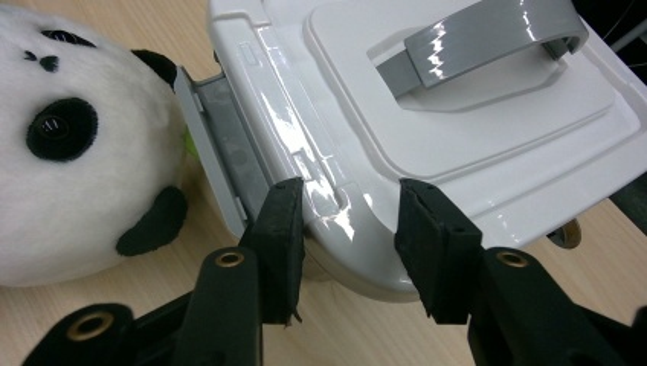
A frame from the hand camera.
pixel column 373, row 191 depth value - 12.2 centimeters
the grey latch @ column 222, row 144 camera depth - 14.1 centimeters
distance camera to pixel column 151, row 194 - 15.9 centimeters
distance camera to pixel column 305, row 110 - 12.8 centimeters
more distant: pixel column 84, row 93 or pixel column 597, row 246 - pixel column 597, row 246
